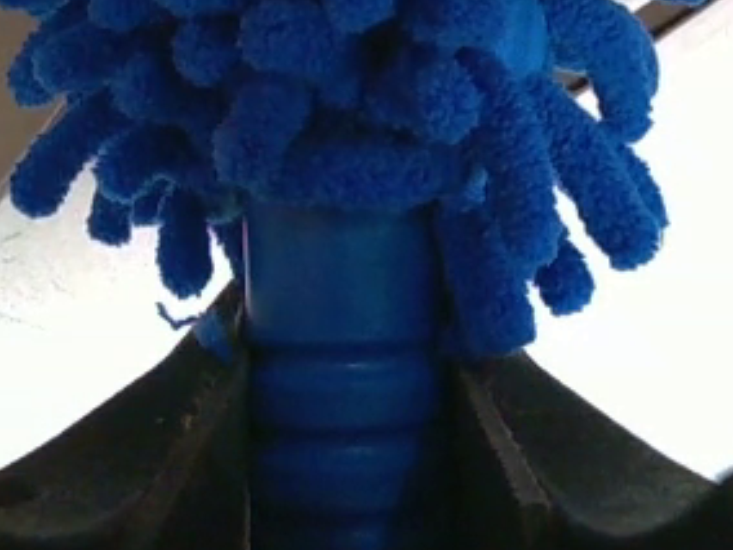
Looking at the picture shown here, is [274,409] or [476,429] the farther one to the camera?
[274,409]

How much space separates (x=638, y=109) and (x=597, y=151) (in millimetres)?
11

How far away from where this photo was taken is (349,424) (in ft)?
0.386

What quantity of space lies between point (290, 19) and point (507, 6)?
24mm

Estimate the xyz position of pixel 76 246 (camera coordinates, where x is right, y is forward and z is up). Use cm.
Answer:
(-6.2, 21.7, 0.6)

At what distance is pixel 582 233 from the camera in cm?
25.6

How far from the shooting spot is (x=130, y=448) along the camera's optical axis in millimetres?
87

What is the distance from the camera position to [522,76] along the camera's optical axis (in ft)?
0.374

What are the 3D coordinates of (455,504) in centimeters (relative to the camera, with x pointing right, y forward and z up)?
(1.0, 11.6, -2.5)

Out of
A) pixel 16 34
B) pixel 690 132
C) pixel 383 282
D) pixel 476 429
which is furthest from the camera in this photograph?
pixel 690 132

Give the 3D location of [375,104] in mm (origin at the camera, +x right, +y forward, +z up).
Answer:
(1, 107, 18)

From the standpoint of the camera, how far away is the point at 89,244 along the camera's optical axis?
21.8 centimetres

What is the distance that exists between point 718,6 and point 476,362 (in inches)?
6.86

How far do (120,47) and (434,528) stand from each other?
0.219 ft

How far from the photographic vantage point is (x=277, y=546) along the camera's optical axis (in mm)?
119

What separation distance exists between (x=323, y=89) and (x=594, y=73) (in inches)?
1.39

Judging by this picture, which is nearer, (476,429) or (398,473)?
(476,429)

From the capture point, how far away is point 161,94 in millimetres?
114

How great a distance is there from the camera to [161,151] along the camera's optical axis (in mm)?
120

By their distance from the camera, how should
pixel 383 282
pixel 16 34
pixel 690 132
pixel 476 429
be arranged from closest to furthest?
pixel 476 429, pixel 383 282, pixel 16 34, pixel 690 132

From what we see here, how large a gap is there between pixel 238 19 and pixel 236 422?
0.043 m

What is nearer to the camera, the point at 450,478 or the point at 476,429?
the point at 476,429

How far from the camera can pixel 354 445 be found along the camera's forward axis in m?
0.118
